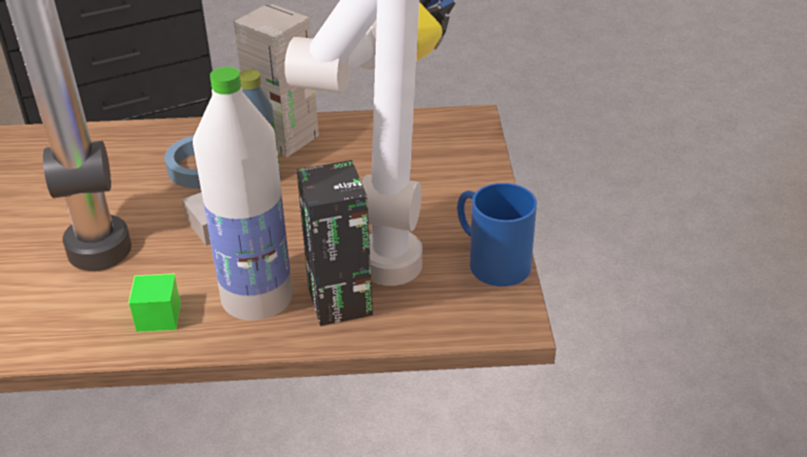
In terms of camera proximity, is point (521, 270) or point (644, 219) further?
point (644, 219)

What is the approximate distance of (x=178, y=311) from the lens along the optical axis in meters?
1.20

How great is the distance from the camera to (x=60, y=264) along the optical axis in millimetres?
1275

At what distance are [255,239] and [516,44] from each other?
2513 millimetres

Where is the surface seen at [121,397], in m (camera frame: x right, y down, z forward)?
(-0.634, 0.379, 2.235)

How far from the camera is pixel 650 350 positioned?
232.4 centimetres

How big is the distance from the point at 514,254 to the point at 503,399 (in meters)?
1.08

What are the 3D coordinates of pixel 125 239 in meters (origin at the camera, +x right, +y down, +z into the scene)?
(-0.355, 0.014, 1.268)

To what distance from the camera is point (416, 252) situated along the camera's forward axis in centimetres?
122.8

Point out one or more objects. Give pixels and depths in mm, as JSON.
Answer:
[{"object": "box", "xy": [336, 241], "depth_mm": 1106}, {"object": "block", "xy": [154, 303], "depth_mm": 1150}]

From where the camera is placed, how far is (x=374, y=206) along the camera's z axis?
1171 millimetres

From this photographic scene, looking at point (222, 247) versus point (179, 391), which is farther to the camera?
point (179, 391)

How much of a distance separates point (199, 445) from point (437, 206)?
1033 millimetres

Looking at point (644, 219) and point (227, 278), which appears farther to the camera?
point (644, 219)

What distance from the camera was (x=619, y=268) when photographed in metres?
2.55

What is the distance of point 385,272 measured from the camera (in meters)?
1.22

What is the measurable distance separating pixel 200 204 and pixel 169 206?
0.08 meters

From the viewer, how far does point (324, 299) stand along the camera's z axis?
3.787 feet
